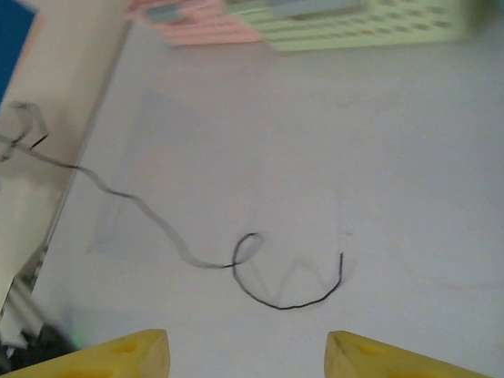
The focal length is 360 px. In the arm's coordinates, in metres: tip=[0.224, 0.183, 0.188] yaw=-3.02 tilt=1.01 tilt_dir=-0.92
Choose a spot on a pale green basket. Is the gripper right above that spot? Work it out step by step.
Pale green basket: at (384, 22)
Where the gripper would land: (424, 350)
Offset right in the image ≈ 0.018 m (as if seen from straight overhead; perspective puts the point's pixel left of the landing spot)
Offset up in the image ≈ 0.233 m
Image right, in the arm's axes = (cos(yaw), sin(yaw)) = (cos(-3.02), sin(-3.02)) = (-0.993, -0.121)
Image up, in the arm's axes = (-sin(yaw), cos(yaw)) = (0.121, -0.993)
Move = offset right × image right + offset up × image up = 0.018 × (-0.993, -0.121) + 0.233 × (0.121, -0.993) = (0.010, -0.234) m
Target = tip + move = (0.224, 0.183) + (0.010, -0.234) = (0.234, -0.051) m
Distance to move = √(0.010² + (-0.234)²) = 0.234 m
Lined up (within 0.02 m)? 0.234 ≥ 0.02, so no
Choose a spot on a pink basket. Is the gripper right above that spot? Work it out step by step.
Pink basket: at (204, 25)
Where the gripper would land: (424, 350)
Offset right in the image ≈ -0.170 m
Offset up in the image ≈ 0.355 m
Image right, in the arm's axes = (cos(yaw), sin(yaw)) = (cos(-3.02), sin(-3.02)) = (-0.993, -0.121)
Image up, in the arm's axes = (-sin(yaw), cos(yaw)) = (0.121, -0.993)
Move = offset right × image right + offset up × image up = -0.170 × (-0.993, -0.121) + 0.355 × (0.121, -0.993) = (0.212, -0.332) m
Target = tip + move = (0.224, 0.183) + (0.212, -0.332) = (0.436, -0.149) m
Distance to move = √(0.212² + (-0.332)²) = 0.394 m
Lined up (within 0.02 m)? 0.394 ≥ 0.02, so no
